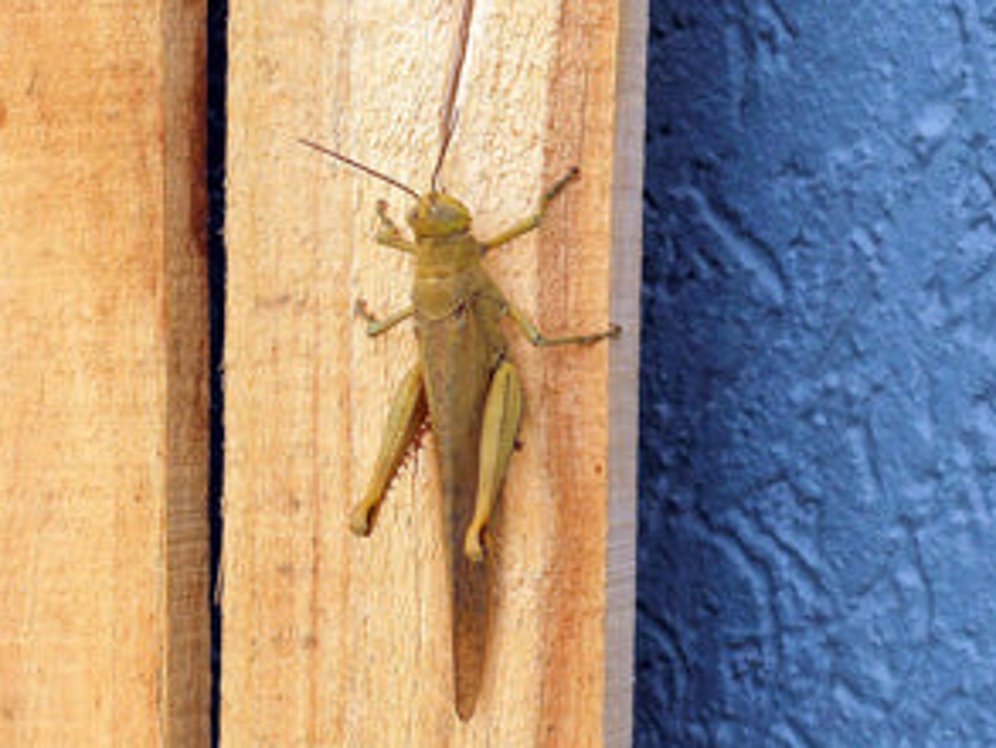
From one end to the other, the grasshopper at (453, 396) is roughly 8.9 centimeters.
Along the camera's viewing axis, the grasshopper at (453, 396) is 70.3 centimeters out.
